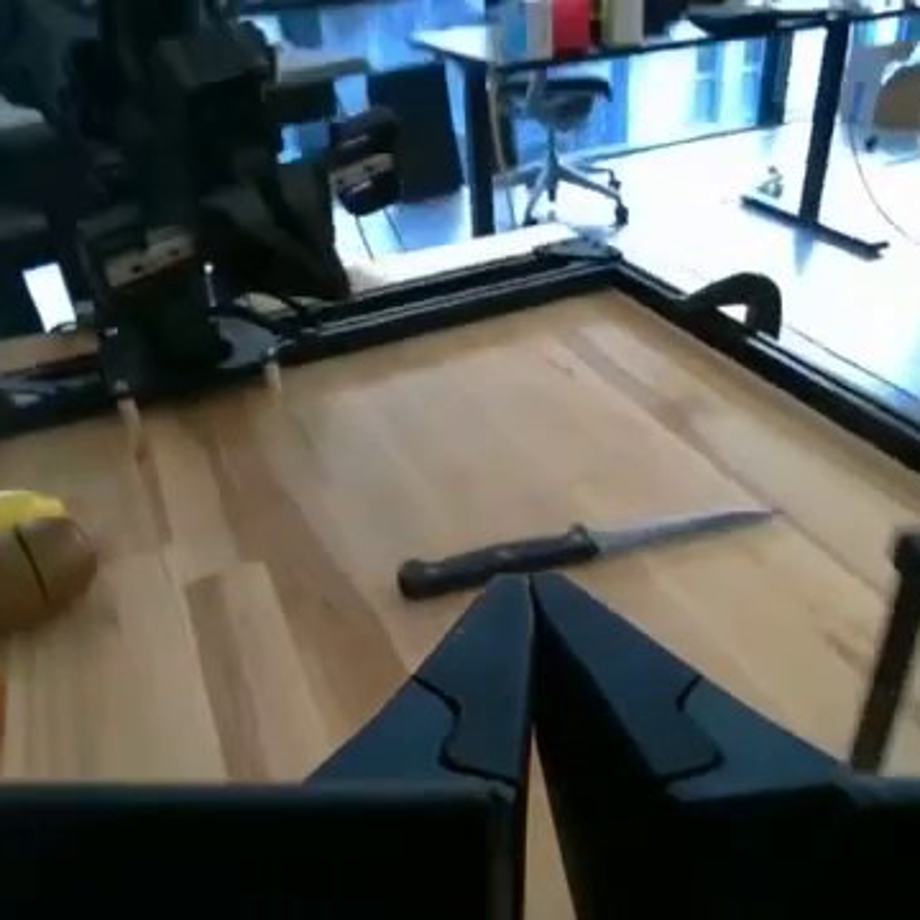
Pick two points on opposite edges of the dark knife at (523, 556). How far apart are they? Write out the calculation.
Physical span ≈ 19.9 cm
Edges: (398, 583), (748, 508)
Span in pixels = √((748 − 398)² + (583 − 508)²) = 358 px
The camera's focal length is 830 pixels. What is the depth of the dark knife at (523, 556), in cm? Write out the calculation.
Depth = focal length × physical span / span in pixels = 830 × 19.9 / 358 = 46.1 cm
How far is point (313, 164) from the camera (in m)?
0.430
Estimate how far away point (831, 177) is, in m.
3.729
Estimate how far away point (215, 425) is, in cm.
58.7
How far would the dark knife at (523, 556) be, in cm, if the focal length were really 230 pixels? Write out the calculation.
Depth = focal length × physical span / span in pixels = 230 × 19.9 / 358 = 12.8 cm
